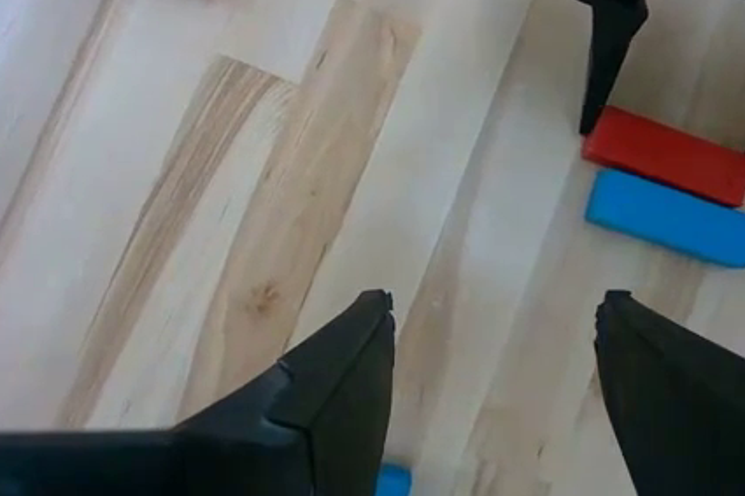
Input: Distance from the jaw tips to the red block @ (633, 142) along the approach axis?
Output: 159mm
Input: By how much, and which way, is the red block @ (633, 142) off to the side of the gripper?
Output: right 76mm
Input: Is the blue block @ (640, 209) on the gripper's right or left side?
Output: right
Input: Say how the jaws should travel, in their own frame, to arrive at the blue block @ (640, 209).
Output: right 77mm, down 29mm and forward 144mm
